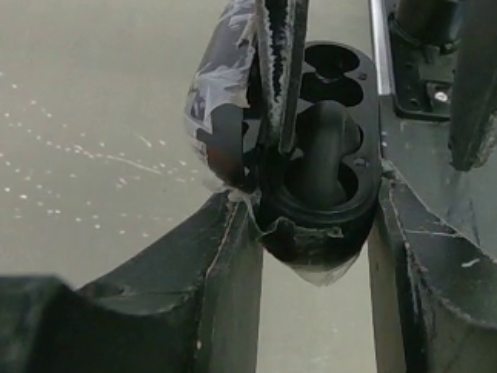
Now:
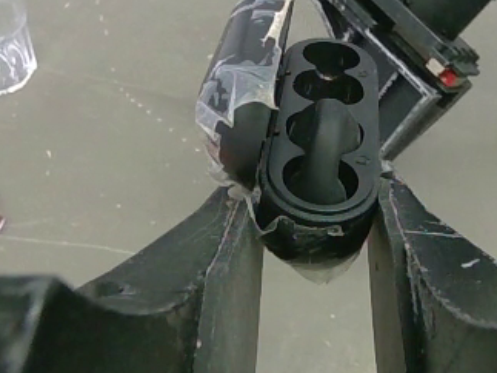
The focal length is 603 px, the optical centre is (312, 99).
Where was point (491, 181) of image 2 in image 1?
hidden
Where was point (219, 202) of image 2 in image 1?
on the gripper
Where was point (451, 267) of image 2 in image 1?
on the gripper
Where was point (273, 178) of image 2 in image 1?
moved
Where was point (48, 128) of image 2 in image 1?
out of view
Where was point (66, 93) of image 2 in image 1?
out of view
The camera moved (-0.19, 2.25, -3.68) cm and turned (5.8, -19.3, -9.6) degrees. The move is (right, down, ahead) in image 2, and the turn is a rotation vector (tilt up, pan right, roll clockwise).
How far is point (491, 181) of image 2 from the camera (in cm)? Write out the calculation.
Same point in image 1: hidden, so can't triangulate
Depth ≈ 45.2 cm
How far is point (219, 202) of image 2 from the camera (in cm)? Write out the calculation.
Same point in image 1: it moves with the camera, so can't triangulate
Depth ≈ 11.6 cm
